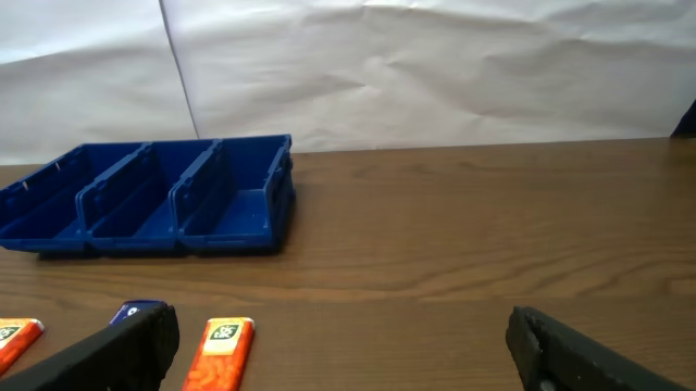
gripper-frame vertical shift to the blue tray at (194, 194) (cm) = 10.4 down
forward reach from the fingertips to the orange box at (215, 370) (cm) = 8.8
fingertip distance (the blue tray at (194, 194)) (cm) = 33.0
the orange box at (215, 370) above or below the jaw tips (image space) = below
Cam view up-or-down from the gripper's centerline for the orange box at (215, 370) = down
